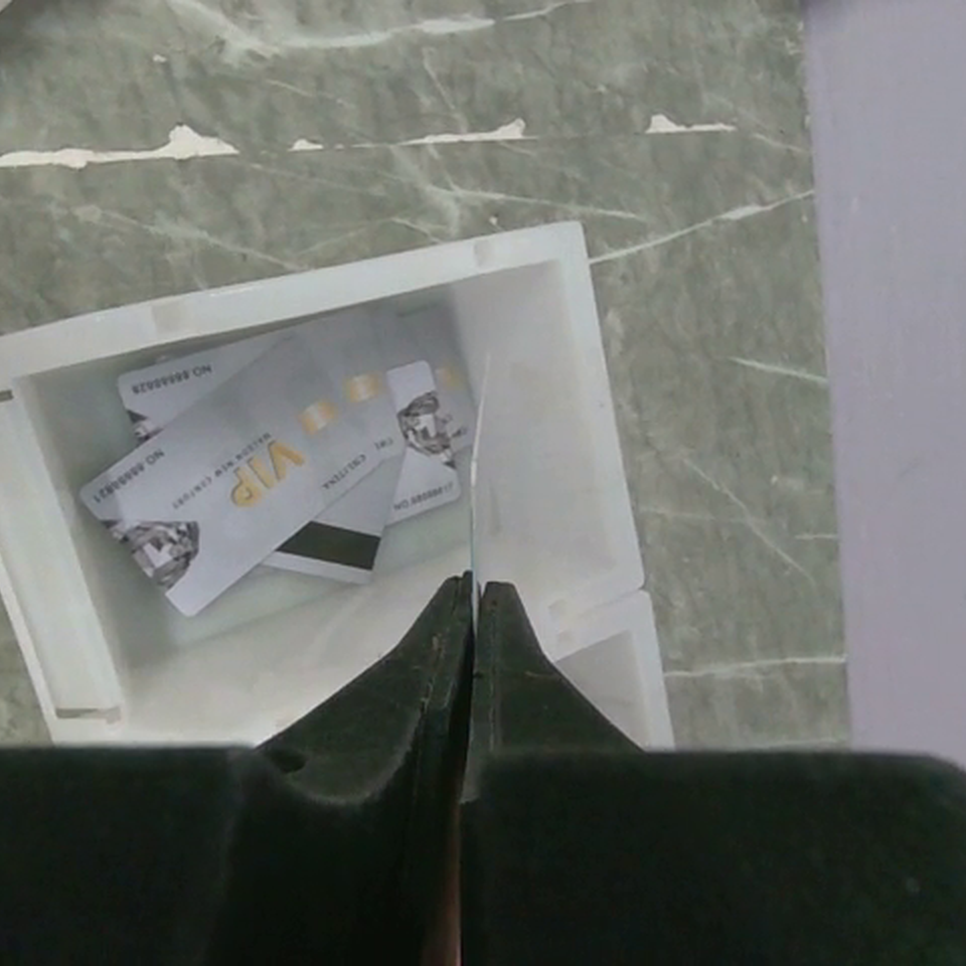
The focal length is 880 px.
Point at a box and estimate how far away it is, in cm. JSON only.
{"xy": [153, 675], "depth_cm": 27.7}
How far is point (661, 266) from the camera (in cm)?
37.8
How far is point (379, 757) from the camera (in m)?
0.070
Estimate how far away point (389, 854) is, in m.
0.048
